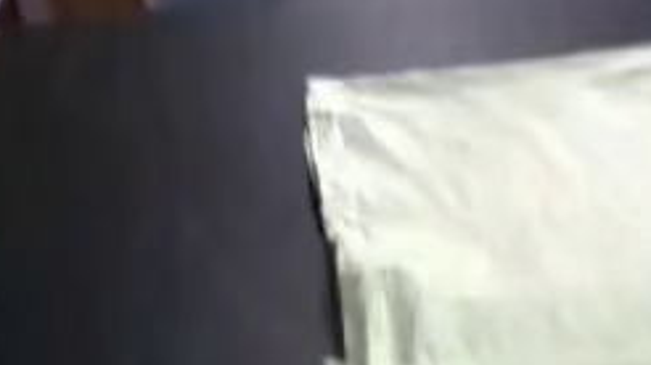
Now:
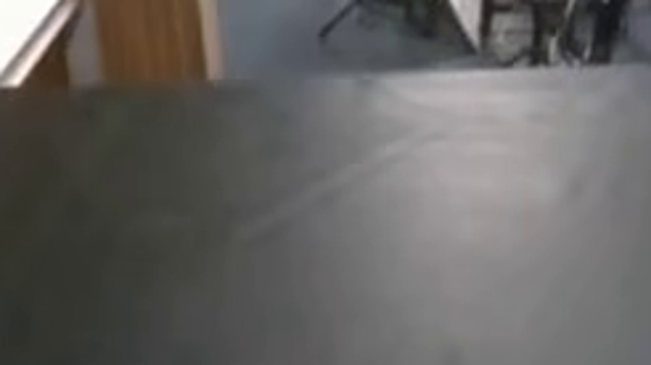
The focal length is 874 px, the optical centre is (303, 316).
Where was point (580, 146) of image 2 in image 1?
[425, 29]
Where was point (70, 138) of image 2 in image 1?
[48, 63]
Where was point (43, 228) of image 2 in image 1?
[44, 128]
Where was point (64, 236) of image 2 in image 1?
[60, 131]
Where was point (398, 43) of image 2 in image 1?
out of view
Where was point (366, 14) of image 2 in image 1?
out of view
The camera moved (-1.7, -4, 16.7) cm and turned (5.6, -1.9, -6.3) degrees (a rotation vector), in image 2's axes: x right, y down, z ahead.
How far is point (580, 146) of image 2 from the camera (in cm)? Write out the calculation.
Match in image 1: (425, 29)
Lens distortion: small
With the camera's turn undone = (425, 29) rotated by (-5.6, 1.9, 6.3) degrees = (477, 136)
Shift in x = 477 − 580 = -103 px
Pixels from centre = 477 − 303 = 174 px
Depth = (focal length × move right − pixels from centre × move ahead) ÷ shift = (874 × (-1.7) − 174 × 16.7) ÷ (-103) = (-1485.8 − 2905.8) ÷ (-103) = -4391.6 ÷ (-103) = 42.6 cm
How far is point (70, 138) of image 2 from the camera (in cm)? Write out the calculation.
Match in image 1: (48, 63)
Lens distortion: small
With the camera's turn undone = (48, 63) rotated by (-5.6, 1.9, 6.3) degrees = (109, 131)
Shift in x = 109 − 70 = 39 px
Pixels from centre = 109 − 303 = -194 px
Depth = (focal length × move right − pixels from centre × move ahead) ÷ shift = (874 × (-1.7) − (-194) × 16.7) ÷ 39 = (-1485.8 − (-3239.8)) ÷ 39 = 1754 ÷ 39 = 45.0 cm
